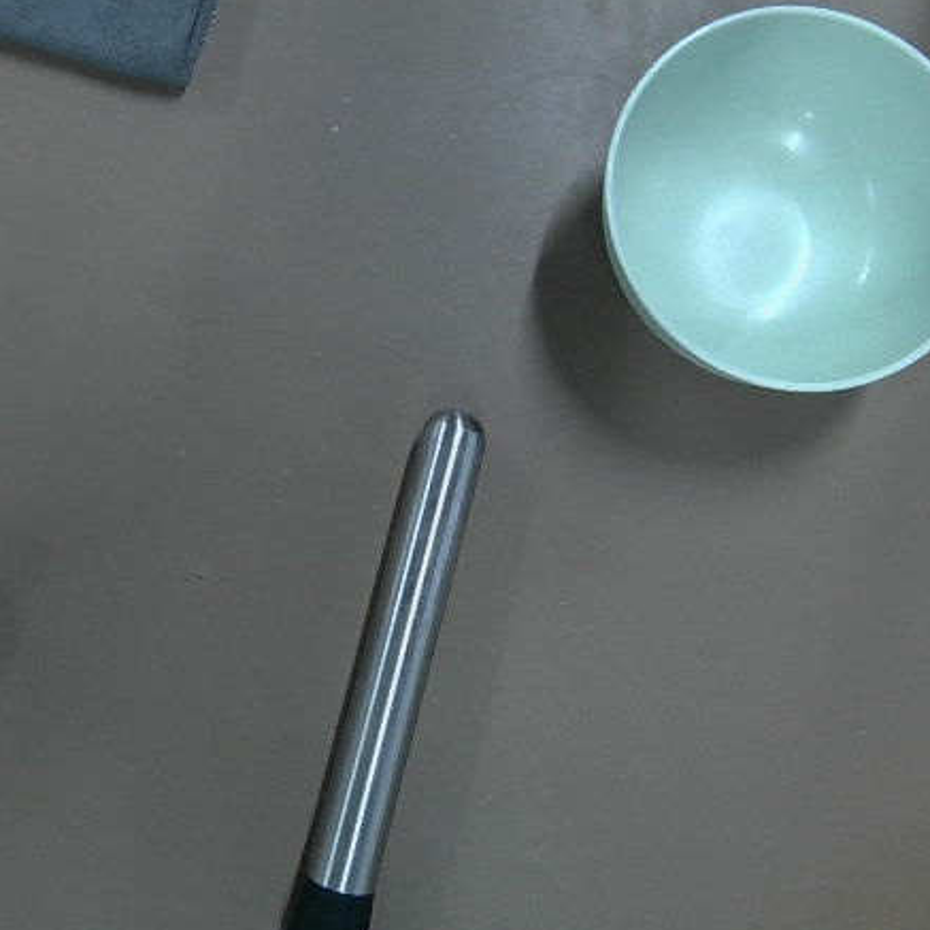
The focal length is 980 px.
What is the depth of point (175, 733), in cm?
36.3
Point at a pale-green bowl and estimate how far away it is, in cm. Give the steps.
Position in the image: (799, 190)
Opposite edges: (800, 7), (800, 390)
Size in the image = 390 − 7 = 383 px
True size ≈ 13.3 cm
Distance = focal length × true size ÷ size in the image = 980 × 13.3 ÷ 383 = 34.0 cm
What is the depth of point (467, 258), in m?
0.383
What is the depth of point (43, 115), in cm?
38.5
